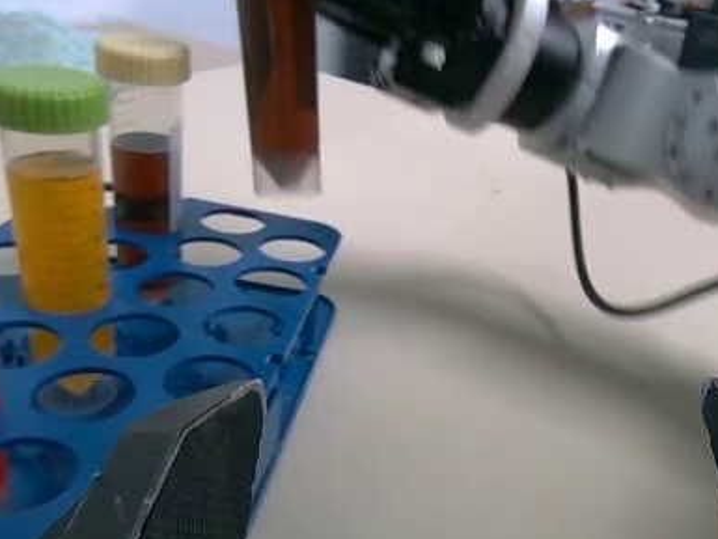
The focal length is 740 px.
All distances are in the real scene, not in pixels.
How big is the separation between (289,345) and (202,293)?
0.049 m

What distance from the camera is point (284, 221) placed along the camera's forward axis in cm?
33.6

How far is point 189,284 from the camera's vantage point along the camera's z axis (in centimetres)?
27.9

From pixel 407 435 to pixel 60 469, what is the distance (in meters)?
0.126

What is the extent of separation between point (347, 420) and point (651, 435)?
0.403 feet

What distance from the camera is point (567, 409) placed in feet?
0.972

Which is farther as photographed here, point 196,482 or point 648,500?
point 648,500

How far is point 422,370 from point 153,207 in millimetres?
129

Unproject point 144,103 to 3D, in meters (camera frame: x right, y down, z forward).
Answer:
(-0.080, -0.062, 0.291)

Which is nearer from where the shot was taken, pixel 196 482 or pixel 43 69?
pixel 196 482

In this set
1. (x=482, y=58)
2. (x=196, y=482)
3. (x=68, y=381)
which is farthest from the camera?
(x=482, y=58)

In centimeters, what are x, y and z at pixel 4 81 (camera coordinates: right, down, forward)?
(-10.0, -5.3, 22.1)

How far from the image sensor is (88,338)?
0.773ft

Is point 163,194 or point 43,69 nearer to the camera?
point 43,69

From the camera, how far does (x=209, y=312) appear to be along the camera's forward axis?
257 millimetres

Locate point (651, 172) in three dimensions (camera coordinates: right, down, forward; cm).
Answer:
(12.2, -4.0, 30.2)

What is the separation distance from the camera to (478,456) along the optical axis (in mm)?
265

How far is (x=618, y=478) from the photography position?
259mm

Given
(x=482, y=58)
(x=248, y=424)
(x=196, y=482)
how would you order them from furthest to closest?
(x=482, y=58), (x=248, y=424), (x=196, y=482)

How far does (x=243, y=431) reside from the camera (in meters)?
0.095

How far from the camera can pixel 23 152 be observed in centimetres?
22.8

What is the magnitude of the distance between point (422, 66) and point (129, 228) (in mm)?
135

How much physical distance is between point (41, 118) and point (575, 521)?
0.208m
